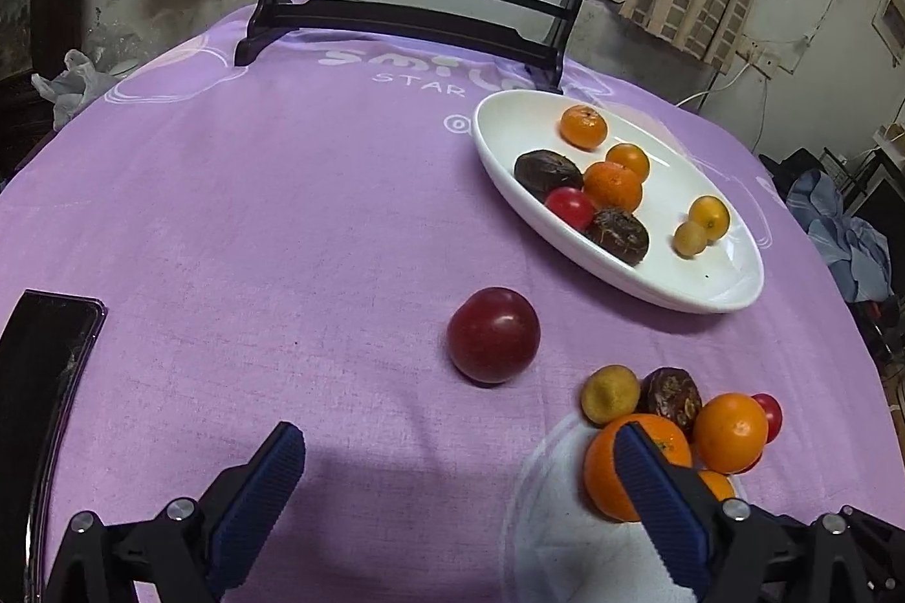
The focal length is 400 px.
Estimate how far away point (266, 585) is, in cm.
10.2
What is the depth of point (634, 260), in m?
0.222
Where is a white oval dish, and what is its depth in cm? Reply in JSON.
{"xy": [710, 288], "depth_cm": 24.7}
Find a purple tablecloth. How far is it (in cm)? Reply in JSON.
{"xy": [270, 217], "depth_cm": 19.3}
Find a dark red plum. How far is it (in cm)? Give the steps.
Pixel: (493, 334)
Endpoints: (458, 372), (529, 301)
Span in the image = sqrt((529 - 458)^2 + (372 - 301)^2) = 100 px
Actual span ≈ 4.0 cm
Depth = focal length * actual span / span in the image = 400 * 4.0 / 100 = 16.0 cm
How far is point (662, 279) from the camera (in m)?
0.239
